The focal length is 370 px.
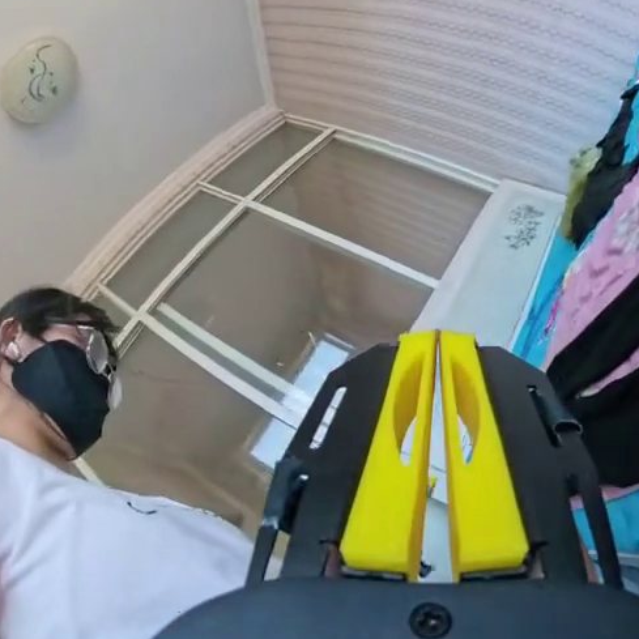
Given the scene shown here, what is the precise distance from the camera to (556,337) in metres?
1.169

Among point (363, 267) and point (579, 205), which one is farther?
point (363, 267)

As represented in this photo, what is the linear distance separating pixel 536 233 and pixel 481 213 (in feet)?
1.492

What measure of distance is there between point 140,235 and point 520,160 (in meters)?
3.203

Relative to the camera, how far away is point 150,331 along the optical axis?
2.722m

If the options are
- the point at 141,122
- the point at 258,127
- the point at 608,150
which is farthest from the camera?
the point at 258,127

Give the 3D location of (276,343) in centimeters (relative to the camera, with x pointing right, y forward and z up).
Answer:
(-30.3, 259.1, -16.0)

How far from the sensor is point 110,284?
2.946m

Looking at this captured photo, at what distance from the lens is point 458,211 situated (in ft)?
9.482

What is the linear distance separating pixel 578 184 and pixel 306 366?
2020 millimetres

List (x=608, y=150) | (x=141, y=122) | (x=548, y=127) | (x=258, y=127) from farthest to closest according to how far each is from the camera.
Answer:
1. (x=258, y=127)
2. (x=141, y=122)
3. (x=548, y=127)
4. (x=608, y=150)

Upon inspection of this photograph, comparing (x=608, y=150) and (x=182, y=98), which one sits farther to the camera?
(x=182, y=98)

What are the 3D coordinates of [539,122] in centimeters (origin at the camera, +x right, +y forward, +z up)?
(147.5, 209.9, 147.3)

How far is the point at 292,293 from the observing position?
2768 millimetres

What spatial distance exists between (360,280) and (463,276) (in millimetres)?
771

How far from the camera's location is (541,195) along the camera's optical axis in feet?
7.875

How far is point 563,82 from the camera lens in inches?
69.27

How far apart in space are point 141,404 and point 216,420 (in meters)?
0.606

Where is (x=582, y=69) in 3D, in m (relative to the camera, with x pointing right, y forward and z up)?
(1.521, 1.606, 1.658)

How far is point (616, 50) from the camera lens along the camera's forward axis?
53.30 inches

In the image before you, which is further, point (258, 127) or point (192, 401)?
point (258, 127)

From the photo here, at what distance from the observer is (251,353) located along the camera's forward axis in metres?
2.551

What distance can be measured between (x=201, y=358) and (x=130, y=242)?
4.299ft
